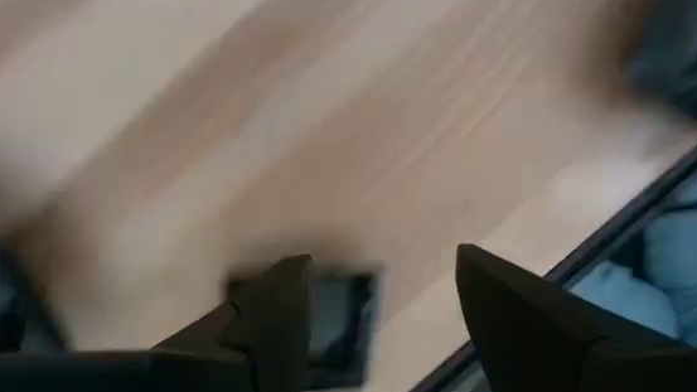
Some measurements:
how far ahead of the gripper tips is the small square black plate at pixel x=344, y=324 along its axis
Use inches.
2.1 inches
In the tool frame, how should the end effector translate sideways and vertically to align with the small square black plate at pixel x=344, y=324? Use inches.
0.4 inches left; 2.5 inches down
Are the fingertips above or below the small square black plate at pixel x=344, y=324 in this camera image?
above
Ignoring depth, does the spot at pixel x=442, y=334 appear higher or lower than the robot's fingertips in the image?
lower
